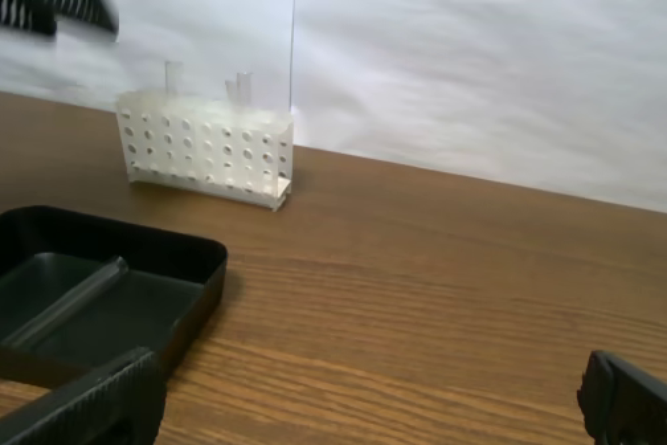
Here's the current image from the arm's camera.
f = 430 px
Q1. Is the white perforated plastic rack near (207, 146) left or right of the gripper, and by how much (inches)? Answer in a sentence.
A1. Laterally, the white perforated plastic rack near (207, 146) lies away from the gripper tips by 7.2 inches left.

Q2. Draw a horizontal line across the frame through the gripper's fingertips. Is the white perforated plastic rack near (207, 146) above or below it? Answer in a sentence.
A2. The white perforated plastic rack near (207, 146) appears above the gripper's fingertips in the frame.

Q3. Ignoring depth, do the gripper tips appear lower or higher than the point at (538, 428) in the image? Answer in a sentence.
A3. The gripper tips are higher in the image.

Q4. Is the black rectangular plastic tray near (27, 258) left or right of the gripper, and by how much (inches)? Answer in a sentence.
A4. Laterally, the black rectangular plastic tray near (27, 258) lies away from the gripper tips by 11.5 inches left.

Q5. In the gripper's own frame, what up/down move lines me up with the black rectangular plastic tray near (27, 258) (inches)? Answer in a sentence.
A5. The gripper's vertical error to the black rectangular plastic tray near (27, 258), expressed in its own frame, is 4.3 inches down.

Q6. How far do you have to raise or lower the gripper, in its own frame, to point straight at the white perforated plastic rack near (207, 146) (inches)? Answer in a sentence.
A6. The up/down move of the end effector in its own frame that lines it up with the white perforated plastic rack near (207, 146) is 2.2 inches down.

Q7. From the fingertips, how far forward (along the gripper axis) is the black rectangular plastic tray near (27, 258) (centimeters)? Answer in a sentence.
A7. The axial distance from the jaws to the black rectangular plastic tray near (27, 258) is 23.1 centimeters.

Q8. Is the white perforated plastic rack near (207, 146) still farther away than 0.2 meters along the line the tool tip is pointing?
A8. Yes

